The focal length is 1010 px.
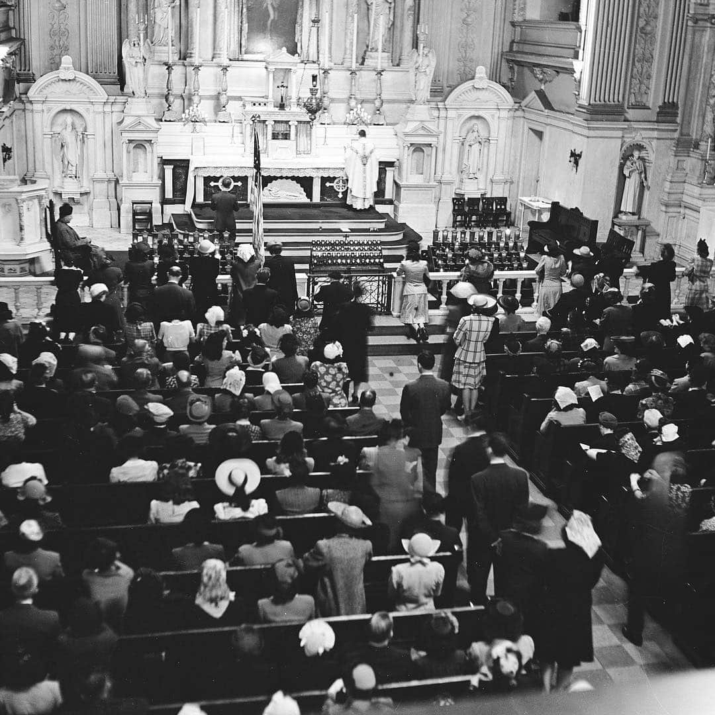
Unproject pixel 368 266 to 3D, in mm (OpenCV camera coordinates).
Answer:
(145, -1208, 13469)

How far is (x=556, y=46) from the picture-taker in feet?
60.1

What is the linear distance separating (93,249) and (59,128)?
6.98m

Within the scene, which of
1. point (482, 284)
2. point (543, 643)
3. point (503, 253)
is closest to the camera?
point (543, 643)

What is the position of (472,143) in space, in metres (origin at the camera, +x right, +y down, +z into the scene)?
(2.25, -4.20, 19.89)

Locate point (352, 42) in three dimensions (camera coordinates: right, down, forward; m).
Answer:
(-0.09, -6.03, 19.41)

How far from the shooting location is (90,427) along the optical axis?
6.76 metres

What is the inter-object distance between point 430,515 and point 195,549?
1833mm

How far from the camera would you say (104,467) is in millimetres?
6680

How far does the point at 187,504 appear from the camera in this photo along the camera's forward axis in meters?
5.93

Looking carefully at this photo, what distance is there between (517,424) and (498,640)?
4.82 meters

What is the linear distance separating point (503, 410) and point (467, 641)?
471cm

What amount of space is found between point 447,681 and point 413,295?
26.3 ft

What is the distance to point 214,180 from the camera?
18.1m

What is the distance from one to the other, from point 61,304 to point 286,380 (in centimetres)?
259

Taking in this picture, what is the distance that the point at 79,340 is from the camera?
9.13 metres

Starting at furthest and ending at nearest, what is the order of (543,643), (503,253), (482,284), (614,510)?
(503,253) > (482,284) > (614,510) > (543,643)

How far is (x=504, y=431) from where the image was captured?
32.3 feet

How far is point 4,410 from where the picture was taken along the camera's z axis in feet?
22.8

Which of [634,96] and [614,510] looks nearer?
[614,510]

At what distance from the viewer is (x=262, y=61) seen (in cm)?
1905

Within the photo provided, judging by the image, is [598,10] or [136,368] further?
[598,10]

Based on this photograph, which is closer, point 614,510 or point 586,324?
point 614,510
